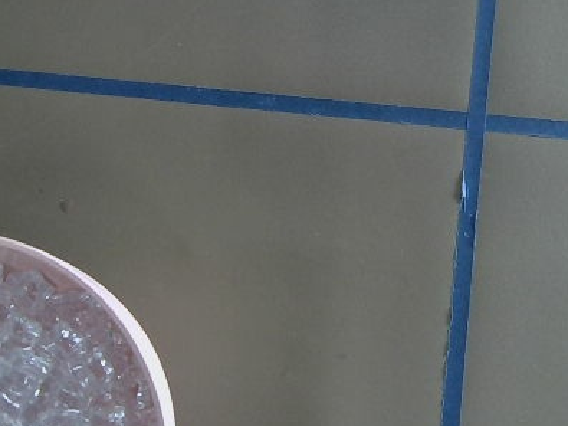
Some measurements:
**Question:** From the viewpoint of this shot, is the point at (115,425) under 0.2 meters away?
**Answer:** no

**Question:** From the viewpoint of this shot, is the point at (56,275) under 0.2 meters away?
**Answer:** no

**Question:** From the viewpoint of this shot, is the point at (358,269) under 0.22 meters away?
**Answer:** no

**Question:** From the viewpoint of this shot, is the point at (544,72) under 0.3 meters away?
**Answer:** no

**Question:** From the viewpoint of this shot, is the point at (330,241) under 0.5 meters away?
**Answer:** yes

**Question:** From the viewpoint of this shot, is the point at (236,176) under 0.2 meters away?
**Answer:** no

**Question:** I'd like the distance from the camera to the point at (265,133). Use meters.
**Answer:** 0.390

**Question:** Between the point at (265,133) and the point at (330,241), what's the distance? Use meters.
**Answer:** 0.074

